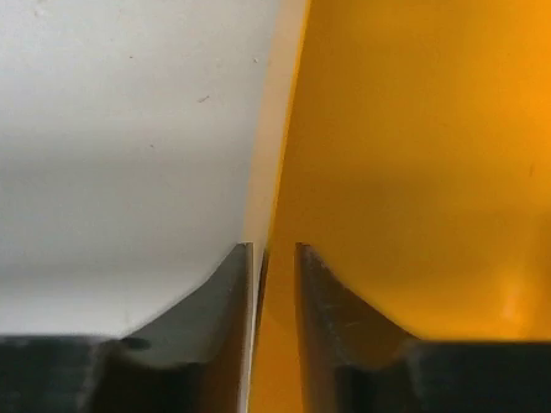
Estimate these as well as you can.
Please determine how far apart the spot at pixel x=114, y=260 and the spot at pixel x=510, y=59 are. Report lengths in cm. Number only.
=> 24.7
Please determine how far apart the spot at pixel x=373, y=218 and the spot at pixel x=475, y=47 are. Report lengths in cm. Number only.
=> 11.1
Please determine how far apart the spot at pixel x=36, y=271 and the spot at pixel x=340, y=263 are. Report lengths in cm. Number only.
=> 16.3
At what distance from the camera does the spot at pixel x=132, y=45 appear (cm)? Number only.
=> 24.0
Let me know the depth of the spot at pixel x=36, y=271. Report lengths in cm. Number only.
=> 25.1
